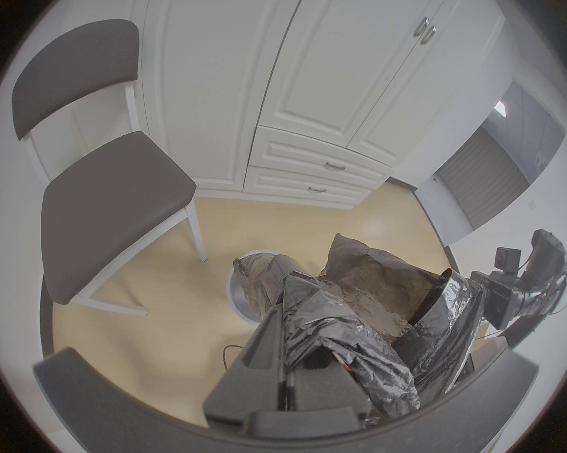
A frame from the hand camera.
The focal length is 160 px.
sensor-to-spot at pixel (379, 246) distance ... 1061 mm.
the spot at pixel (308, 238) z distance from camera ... 885 mm.
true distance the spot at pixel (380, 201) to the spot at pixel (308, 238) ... 1021 mm.
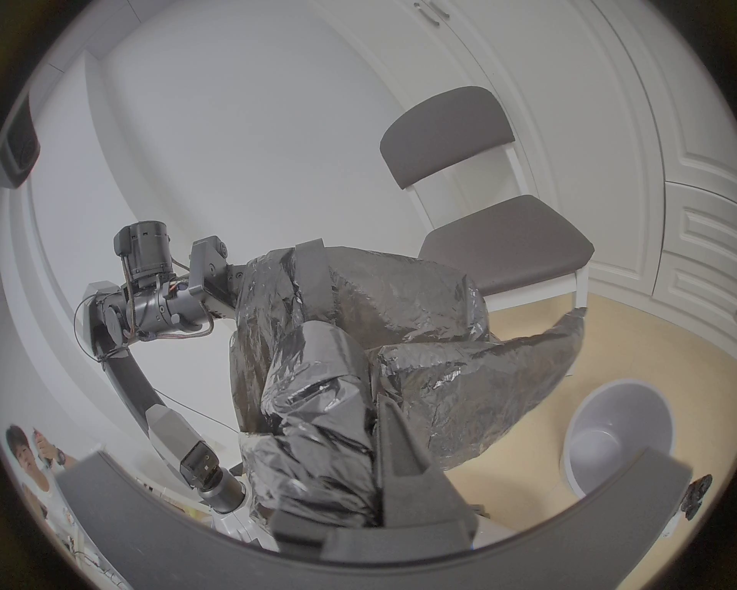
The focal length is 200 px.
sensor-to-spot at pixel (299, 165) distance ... 753 mm.
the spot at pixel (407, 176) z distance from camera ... 625 mm.
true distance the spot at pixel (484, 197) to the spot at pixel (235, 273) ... 795 mm.
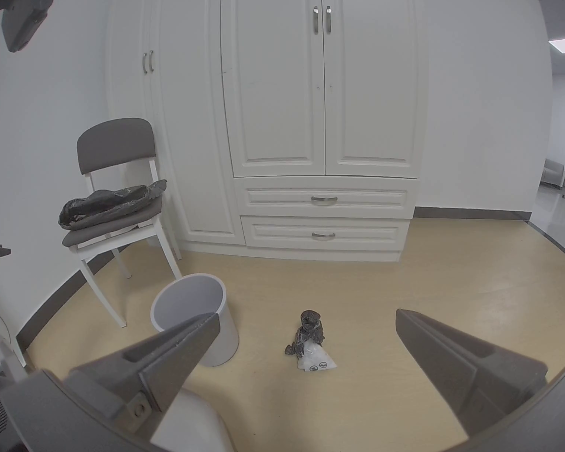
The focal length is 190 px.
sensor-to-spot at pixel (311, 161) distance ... 735 mm.
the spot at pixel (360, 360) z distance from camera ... 507 mm.
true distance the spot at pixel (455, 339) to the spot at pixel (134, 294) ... 1179 mm.
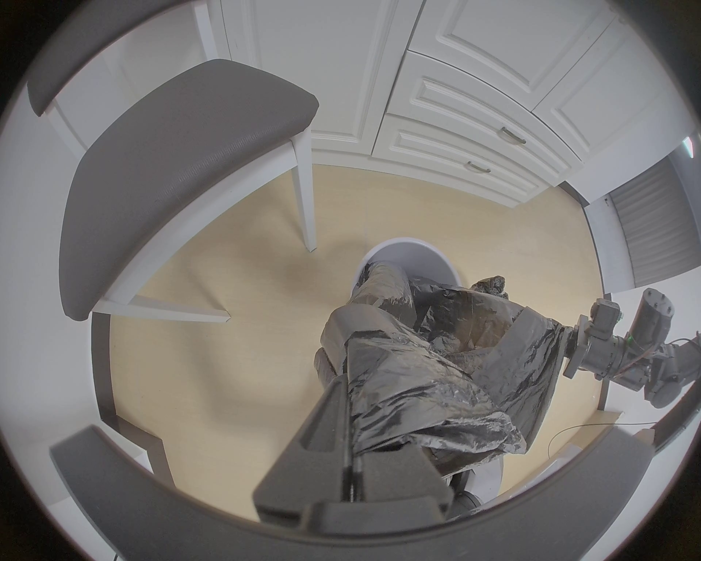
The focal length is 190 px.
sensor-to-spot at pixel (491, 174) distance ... 578 mm.
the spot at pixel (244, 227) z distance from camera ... 557 mm.
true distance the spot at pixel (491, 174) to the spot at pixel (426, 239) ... 398 mm.
